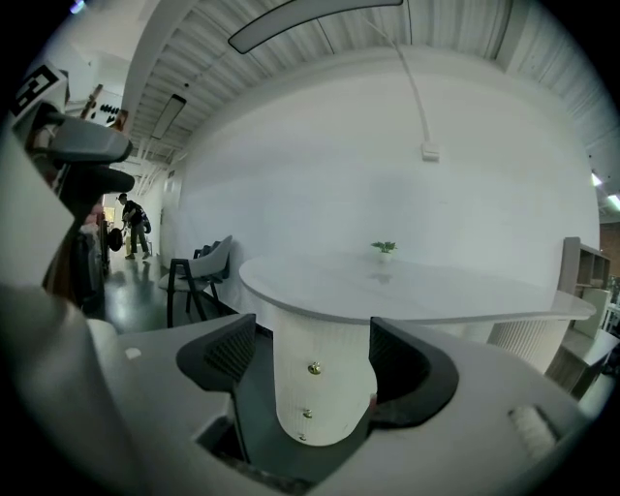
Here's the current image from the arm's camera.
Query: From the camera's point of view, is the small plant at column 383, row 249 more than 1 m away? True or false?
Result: False.
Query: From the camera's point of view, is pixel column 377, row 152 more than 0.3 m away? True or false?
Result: True.
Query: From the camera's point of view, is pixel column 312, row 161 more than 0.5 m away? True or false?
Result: True.
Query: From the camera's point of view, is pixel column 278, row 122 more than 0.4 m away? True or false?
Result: True.
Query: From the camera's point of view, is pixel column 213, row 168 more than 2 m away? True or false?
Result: False.
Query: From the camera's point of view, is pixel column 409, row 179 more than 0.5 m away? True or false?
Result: True.
